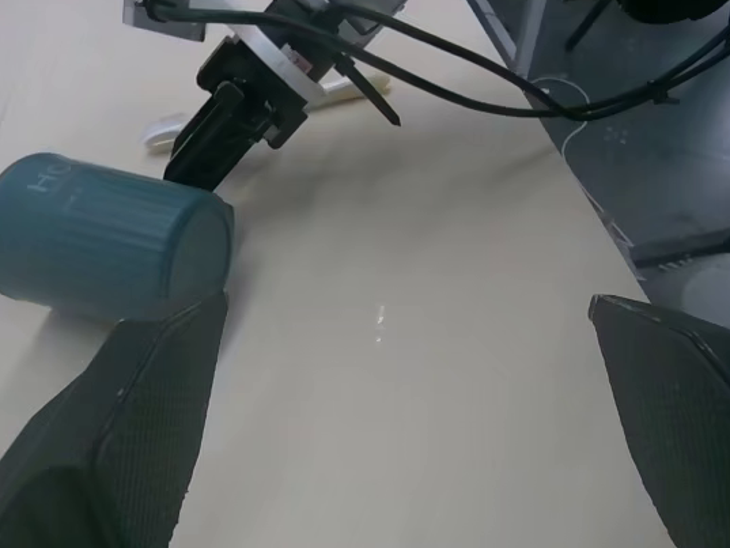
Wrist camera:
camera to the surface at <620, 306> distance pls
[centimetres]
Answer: 9.4 centimetres
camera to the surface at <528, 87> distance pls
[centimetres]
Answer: 36.9 centimetres
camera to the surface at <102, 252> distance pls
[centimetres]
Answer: 24.5 centimetres
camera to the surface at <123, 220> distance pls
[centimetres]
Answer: 24.6 centimetres
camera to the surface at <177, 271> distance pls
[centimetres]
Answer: 24.8 centimetres
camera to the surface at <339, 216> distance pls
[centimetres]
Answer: 32.7 centimetres
